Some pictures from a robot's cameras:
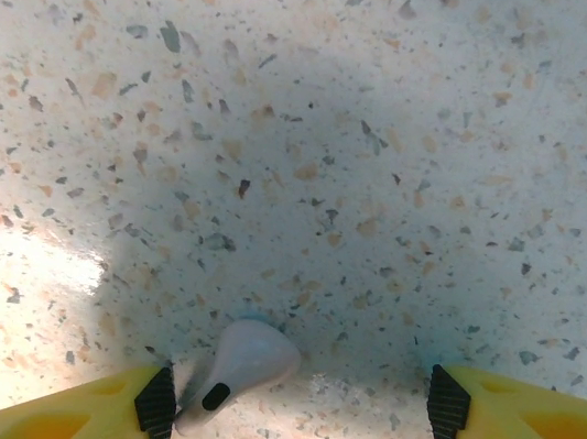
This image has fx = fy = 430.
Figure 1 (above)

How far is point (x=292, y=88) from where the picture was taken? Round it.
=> 8 cm.
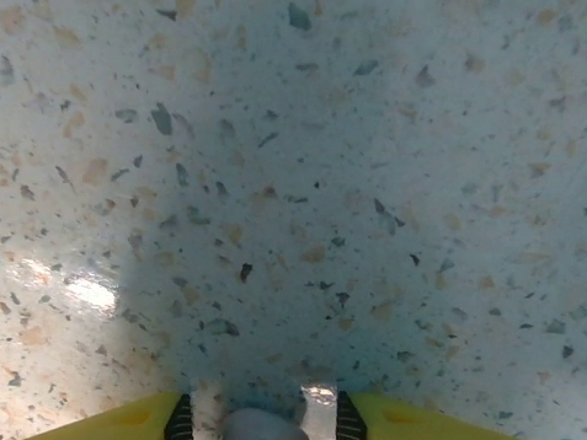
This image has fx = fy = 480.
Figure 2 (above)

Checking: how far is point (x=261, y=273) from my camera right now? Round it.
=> 8 cm.
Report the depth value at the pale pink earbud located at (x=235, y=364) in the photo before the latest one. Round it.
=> 8 cm.
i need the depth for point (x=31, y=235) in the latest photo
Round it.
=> 8 cm.
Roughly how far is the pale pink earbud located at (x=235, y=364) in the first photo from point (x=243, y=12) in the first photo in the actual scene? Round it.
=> 6 cm.
